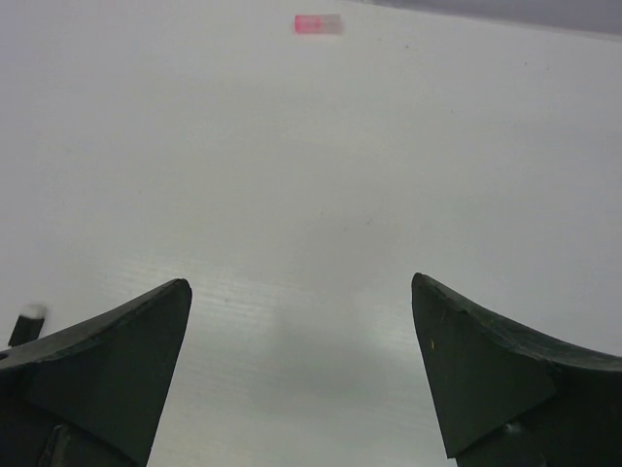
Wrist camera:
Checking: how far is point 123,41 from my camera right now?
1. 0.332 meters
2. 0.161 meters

1

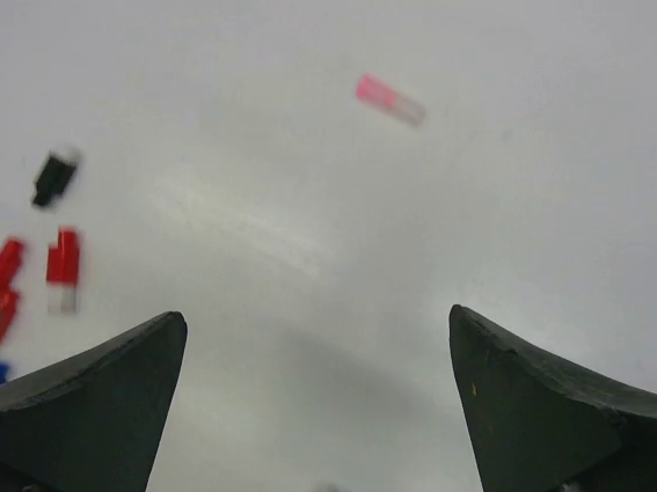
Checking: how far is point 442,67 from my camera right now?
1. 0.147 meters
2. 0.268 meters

2

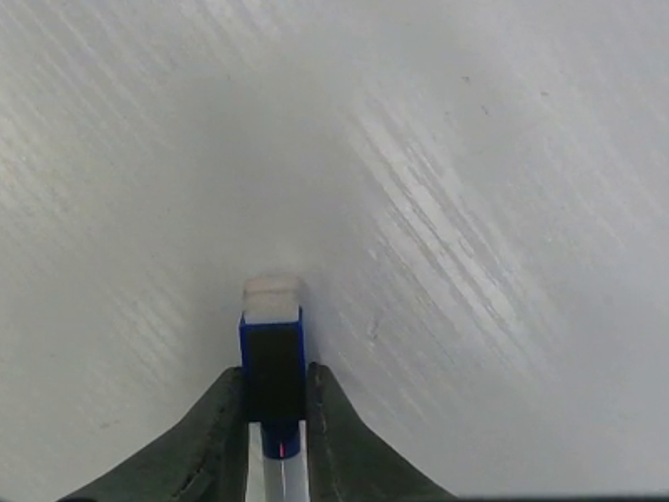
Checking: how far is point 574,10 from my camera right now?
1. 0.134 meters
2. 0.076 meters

1

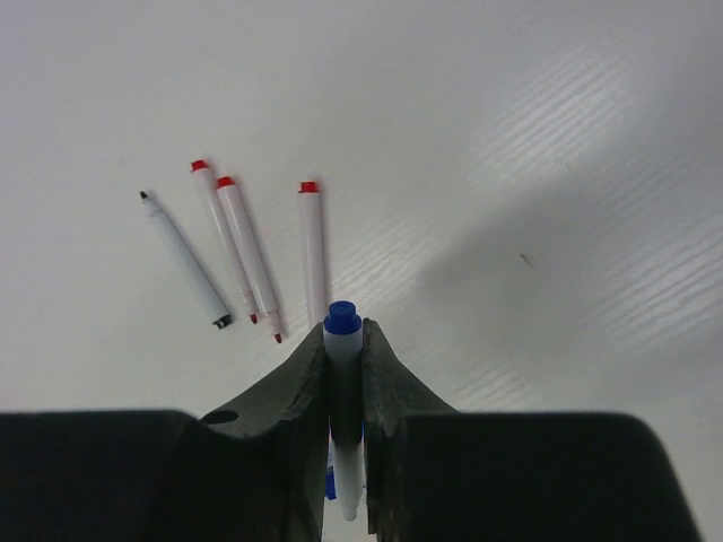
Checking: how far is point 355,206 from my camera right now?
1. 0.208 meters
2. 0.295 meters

1

